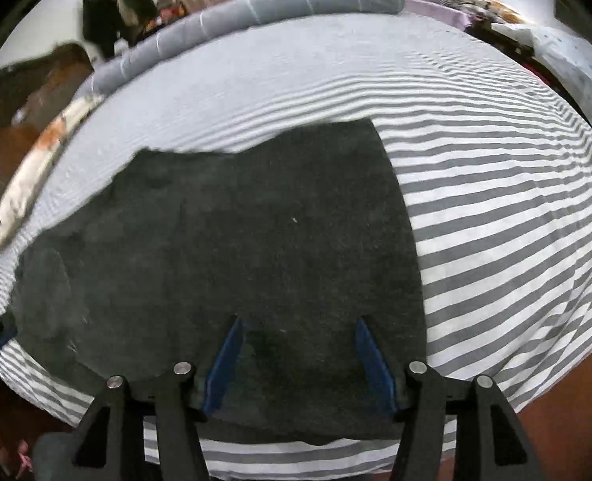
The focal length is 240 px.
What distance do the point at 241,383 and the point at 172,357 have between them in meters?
0.050

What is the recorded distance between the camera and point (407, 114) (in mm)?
193

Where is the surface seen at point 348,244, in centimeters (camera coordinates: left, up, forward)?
(-3.0, -0.2, 13.4)

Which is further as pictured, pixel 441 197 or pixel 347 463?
pixel 441 197

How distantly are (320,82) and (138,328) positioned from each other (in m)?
0.309

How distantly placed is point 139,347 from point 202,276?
71 mm

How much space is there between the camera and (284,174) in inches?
6.56

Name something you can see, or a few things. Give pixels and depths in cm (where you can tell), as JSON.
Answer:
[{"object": "floral pillow", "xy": [35, 171]}, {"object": "grey bolster", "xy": [300, 4]}, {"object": "pants", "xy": [241, 234], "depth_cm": 15.0}, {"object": "brown floor", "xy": [568, 384]}]

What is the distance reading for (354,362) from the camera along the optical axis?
0.348ft

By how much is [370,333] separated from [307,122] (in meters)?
0.187

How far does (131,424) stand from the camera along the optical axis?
0.147 feet

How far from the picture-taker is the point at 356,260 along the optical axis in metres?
0.129

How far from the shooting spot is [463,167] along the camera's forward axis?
154mm

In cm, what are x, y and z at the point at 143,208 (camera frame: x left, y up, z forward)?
(13.8, 3.1, 18.9)

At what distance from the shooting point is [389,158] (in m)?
0.163

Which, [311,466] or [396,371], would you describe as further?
[311,466]

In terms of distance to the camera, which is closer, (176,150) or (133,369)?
(133,369)

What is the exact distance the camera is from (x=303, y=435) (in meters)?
0.096
